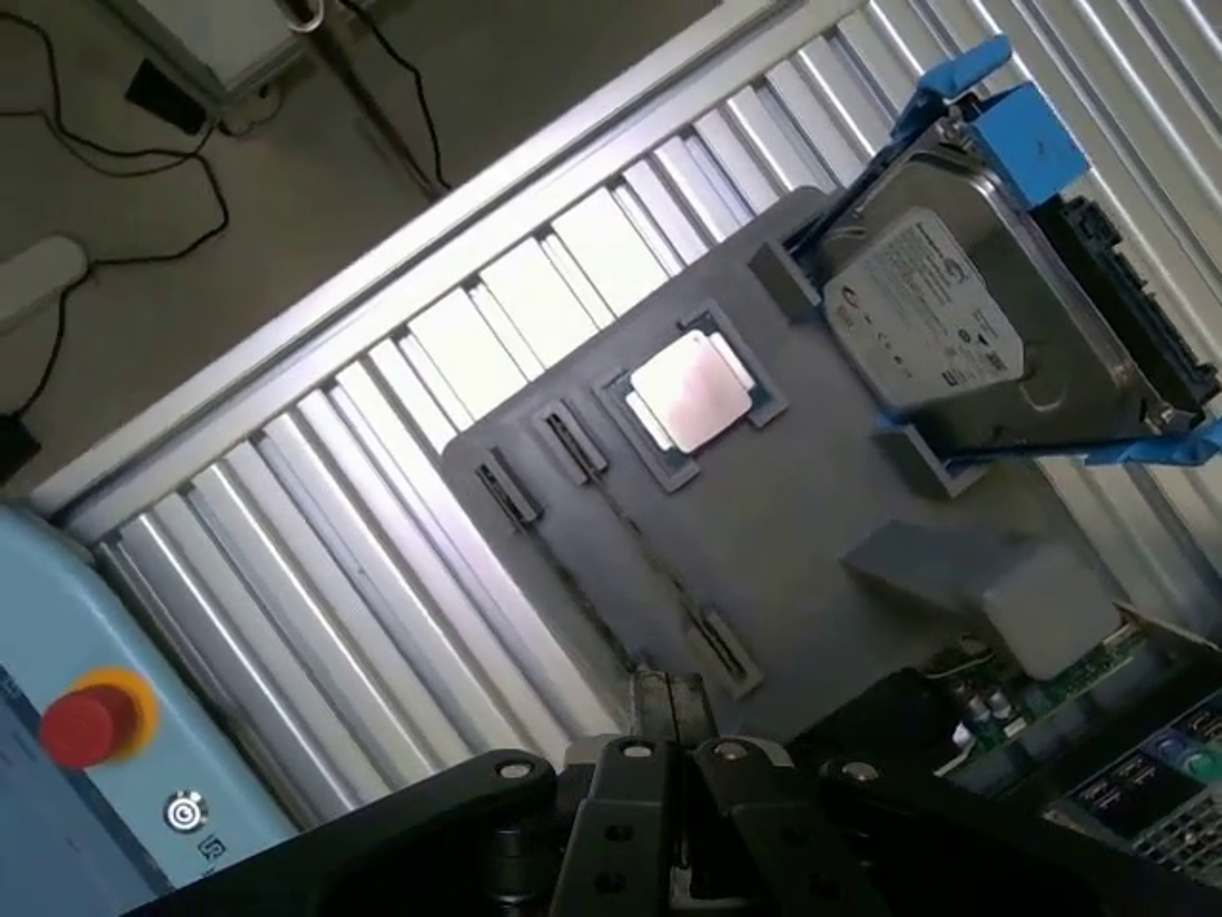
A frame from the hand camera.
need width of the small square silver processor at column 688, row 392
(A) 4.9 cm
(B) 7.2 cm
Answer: A
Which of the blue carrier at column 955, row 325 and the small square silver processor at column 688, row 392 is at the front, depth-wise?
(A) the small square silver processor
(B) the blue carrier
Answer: B
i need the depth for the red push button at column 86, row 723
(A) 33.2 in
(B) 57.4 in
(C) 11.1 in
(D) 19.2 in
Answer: C
